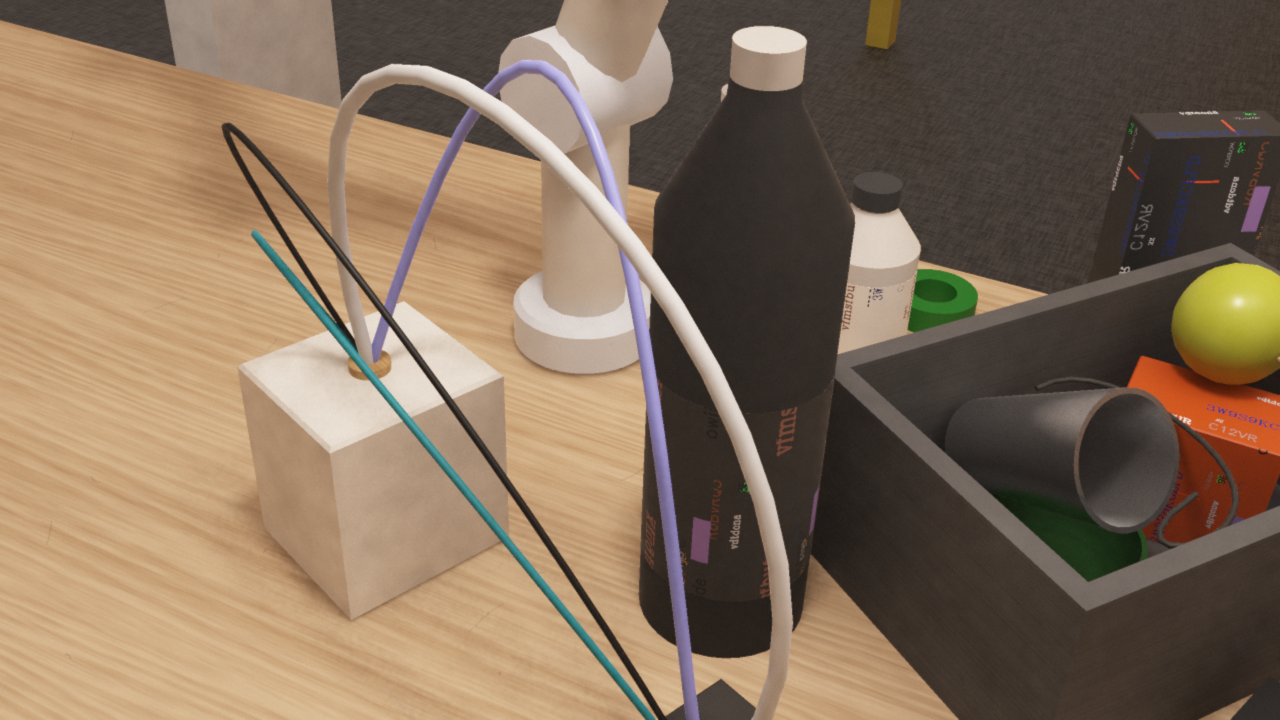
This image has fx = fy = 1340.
From the camera, how far is the cup at (1046, 448)?
(A) 95.2 cm (B) 45.9 cm (C) 66.1 cm
-> C
how far pixel (973, 41) from pixel (376, 475)
(A) 300.3 cm (B) 506.8 cm (C) 177.9 cm
-> A
What distance is there between the cup at (1046, 448) and pixel (620, 301)?
(A) 68.6 cm (B) 307.9 cm (C) 145.3 cm (D) 32.4 cm
-> D
